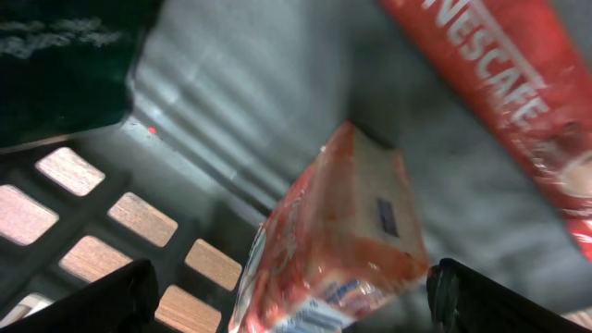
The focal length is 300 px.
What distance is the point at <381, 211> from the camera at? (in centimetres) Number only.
7.6

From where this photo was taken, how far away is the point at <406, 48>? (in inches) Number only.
3.5

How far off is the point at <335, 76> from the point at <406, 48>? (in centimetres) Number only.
2.3

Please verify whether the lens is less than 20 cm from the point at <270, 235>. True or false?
true

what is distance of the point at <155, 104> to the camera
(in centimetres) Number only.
11.7

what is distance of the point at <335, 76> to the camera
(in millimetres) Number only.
99

